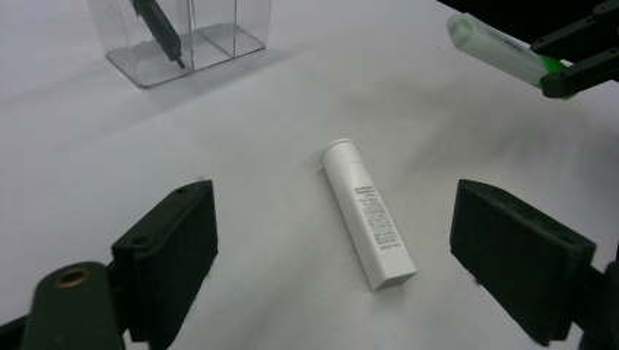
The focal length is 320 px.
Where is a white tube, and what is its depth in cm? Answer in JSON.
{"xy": [387, 266], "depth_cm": 15.4}
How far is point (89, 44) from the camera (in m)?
0.255
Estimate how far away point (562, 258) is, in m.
0.064
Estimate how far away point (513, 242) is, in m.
0.076
